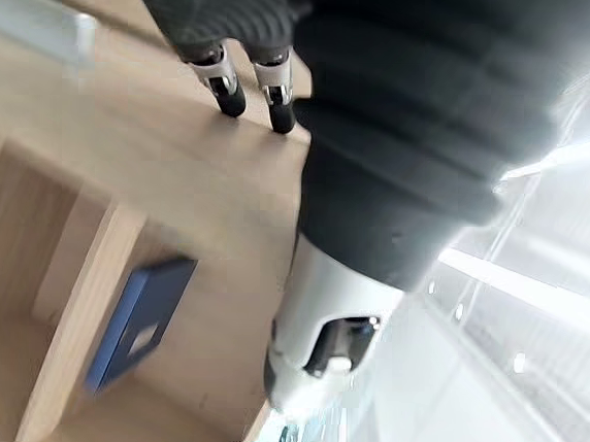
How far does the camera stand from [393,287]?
0.295 feet

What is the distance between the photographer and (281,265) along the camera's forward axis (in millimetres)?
116

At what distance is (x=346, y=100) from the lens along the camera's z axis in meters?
0.07

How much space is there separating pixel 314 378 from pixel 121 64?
13.7 cm

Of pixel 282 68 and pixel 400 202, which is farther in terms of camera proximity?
pixel 282 68

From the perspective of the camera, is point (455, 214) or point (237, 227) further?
point (237, 227)

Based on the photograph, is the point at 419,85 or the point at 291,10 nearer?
the point at 419,85

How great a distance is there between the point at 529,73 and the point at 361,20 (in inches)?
1.39

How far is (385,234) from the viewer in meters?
0.08

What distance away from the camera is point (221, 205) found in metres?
0.09

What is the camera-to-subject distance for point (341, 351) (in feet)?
0.32

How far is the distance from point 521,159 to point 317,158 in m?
0.05

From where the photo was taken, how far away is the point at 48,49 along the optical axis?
0.11 meters

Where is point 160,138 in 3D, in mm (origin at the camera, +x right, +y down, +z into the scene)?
(-40, -24, 98)

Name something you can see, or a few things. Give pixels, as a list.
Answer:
- folder (137,318)

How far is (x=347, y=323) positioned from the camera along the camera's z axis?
95 millimetres

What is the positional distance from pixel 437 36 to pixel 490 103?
2.1cm

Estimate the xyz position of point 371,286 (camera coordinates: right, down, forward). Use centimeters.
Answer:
(2.1, 1.8, 8.9)
